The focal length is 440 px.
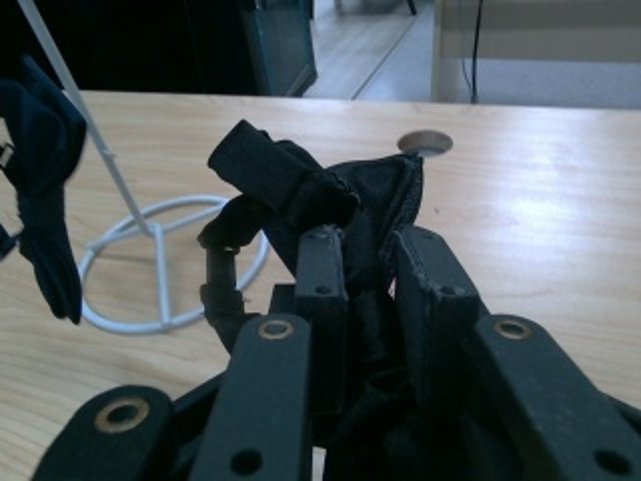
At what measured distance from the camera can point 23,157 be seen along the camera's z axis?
0.168 metres

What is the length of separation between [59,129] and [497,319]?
6.61 inches

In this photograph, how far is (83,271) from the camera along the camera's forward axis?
312mm

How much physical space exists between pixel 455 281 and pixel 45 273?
0.604ft

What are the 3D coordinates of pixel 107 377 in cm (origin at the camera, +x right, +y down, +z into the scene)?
(-11.9, 7.7, 24.6)

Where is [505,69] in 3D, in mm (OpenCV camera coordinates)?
(863, -797, 1989)

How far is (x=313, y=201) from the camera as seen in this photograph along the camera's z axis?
0.350 ft

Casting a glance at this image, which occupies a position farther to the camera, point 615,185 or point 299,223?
point 615,185

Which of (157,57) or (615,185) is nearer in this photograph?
(615,185)

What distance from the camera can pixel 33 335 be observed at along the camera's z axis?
0.909 ft

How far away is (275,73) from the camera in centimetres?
170.2

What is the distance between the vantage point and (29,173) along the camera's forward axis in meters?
0.170

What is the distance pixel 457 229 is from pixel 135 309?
0.724 feet

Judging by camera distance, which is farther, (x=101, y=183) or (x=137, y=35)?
(x=137, y=35)

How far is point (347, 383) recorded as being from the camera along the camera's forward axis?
86 millimetres

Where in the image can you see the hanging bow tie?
(39, 151)

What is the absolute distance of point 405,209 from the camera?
0.380 ft

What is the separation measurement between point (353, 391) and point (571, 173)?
32.1cm
